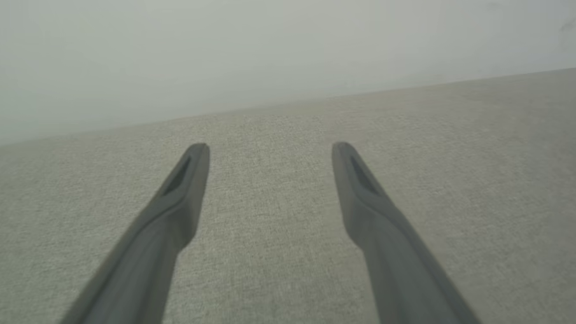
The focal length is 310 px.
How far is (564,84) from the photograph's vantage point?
0.403 metres

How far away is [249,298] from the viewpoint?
180 mm

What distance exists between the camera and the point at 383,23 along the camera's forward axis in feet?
1.689

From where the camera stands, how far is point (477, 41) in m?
0.571

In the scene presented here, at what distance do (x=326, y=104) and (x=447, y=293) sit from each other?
0.337 meters

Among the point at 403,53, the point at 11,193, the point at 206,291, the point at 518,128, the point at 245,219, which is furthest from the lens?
the point at 403,53

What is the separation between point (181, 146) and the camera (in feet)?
1.034

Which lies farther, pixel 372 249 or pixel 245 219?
pixel 245 219

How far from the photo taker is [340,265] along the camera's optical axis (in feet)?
0.635

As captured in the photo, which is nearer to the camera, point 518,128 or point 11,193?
point 11,193

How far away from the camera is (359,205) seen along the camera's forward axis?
8.0cm

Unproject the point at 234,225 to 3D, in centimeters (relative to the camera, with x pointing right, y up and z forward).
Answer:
(-3.7, -4.4, 22.1)

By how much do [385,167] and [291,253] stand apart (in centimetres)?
11.4

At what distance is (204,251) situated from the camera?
0.669ft

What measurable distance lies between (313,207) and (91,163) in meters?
0.220

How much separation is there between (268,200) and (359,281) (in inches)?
3.43

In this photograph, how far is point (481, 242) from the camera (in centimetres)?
20.3

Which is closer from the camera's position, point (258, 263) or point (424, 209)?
point (258, 263)

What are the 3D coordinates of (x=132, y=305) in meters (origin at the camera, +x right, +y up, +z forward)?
(-0.031, -0.028, 0.063)

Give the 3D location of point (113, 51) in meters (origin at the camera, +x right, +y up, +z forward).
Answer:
(-0.270, 0.170, 0.456)

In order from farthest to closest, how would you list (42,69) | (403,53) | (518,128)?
(403,53)
(42,69)
(518,128)

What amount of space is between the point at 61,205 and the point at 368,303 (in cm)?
24.0

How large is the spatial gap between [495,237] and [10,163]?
43.6 cm
